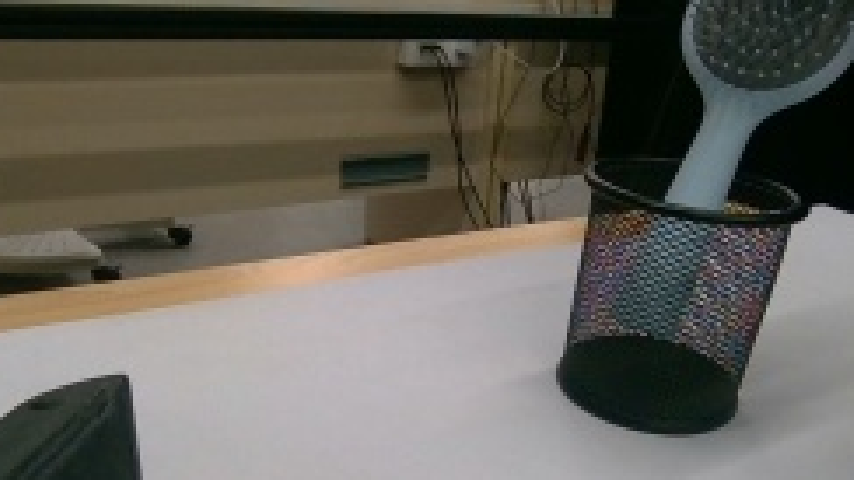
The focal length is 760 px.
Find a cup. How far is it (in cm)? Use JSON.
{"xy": [677, 271], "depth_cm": 29.5}
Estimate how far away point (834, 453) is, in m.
0.317
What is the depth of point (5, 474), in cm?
6.6
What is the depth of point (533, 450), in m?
0.307
